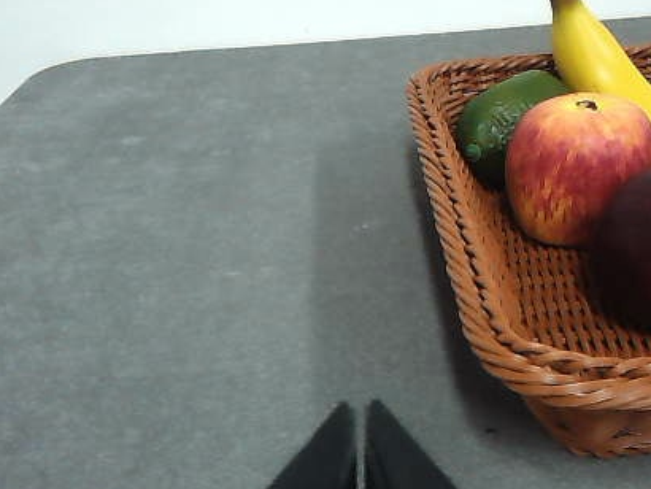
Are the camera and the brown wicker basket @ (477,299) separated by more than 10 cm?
yes
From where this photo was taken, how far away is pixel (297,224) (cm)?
Pixel (297,224) sits 41 cm from the camera.
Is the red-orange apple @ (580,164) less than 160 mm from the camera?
no
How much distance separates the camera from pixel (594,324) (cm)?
The estimated depth of pixel (594,324) from the camera is 30 cm.
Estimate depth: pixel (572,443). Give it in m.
The distance between the lens and pixel (572,443) is 0.25 m.
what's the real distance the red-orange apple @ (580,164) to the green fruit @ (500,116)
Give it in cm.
Taking depth into account, the red-orange apple @ (580,164) and the green fruit @ (500,116) are 8 cm apart.
